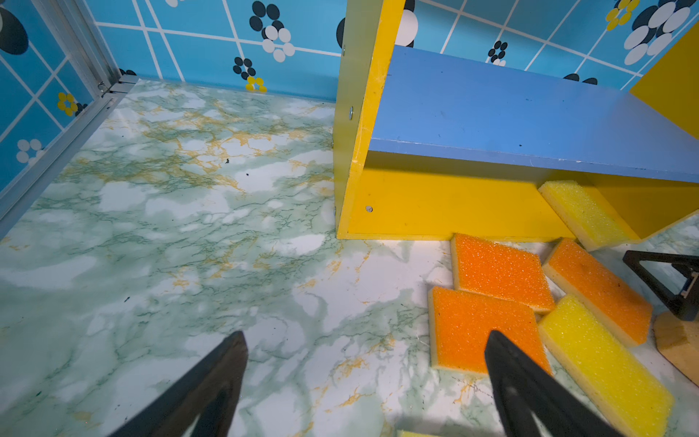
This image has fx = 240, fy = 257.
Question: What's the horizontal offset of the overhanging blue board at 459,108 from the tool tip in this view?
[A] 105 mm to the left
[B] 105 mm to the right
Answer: B

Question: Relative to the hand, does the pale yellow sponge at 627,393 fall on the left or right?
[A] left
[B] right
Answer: B

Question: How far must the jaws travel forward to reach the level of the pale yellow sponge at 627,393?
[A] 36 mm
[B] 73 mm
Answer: B

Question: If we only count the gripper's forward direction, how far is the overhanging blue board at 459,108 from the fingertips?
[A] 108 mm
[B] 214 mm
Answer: B

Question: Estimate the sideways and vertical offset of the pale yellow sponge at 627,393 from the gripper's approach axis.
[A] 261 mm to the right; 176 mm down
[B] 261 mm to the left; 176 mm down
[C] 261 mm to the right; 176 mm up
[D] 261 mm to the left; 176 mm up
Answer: A

